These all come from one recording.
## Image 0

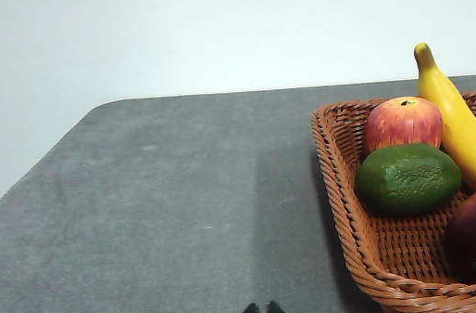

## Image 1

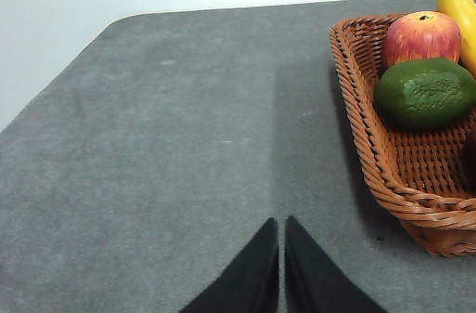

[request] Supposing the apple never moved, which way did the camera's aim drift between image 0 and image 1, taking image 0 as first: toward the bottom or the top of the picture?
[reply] The bottom.
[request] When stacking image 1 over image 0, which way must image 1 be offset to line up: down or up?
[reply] Down.
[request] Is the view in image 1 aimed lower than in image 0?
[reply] Yes.
